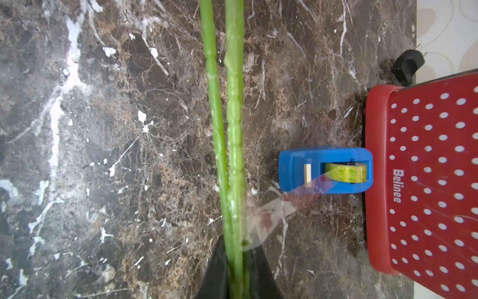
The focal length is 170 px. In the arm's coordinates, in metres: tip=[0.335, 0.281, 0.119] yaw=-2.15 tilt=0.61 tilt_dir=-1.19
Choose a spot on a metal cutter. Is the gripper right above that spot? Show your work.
Metal cutter: pixel (307, 172)
Where the gripper would land: (205, 197)
Offset right in the picture ≈ 0.106 m
Offset up in the picture ≈ 0.028 m
Picture right, in the arm's axes = (cos(yaw), sin(yaw)) = (cos(-2.15), sin(-2.15)) = (-0.547, -0.837)
Picture up, in the arm's axes = (-sin(yaw), cos(yaw)) = (0.837, -0.547)
Move = offset right × picture right + offset up × picture up = 0.106 × (-0.547, -0.837) + 0.028 × (0.837, -0.547) = (-0.035, -0.104) m
New position = tip + move = (0.335, 0.281) + (-0.035, -0.104) = (0.300, 0.177) m
Distance to move = √((-0.035)² + (-0.104)²) = 0.110 m
Lined up (within 0.02 m)? 0.110 ≥ 0.02, so no
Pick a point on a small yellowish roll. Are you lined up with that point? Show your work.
Small yellowish roll: pixel (346, 172)
Where the gripper would land: (205, 197)
Offset right in the picture ≈ 0.153 m
Offset up in the picture ≈ 0.028 m
Picture right, in the arm's axes = (cos(yaw), sin(yaw)) = (cos(-2.15), sin(-2.15)) = (-0.547, -0.837)
Picture up, in the arm's axes = (-sin(yaw), cos(yaw)) = (0.837, -0.547)
Move = offset right × picture right + offset up × picture up = 0.153 × (-0.547, -0.837) + 0.028 × (0.837, -0.547) = (-0.060, -0.143) m
New position = tip + move = (0.335, 0.281) + (-0.060, -0.143) = (0.275, 0.138) m
Distance to move = √((-0.060)² + (-0.143)²) = 0.155 m
Lined up (within 0.02 m)? 0.155 ≥ 0.02, so no
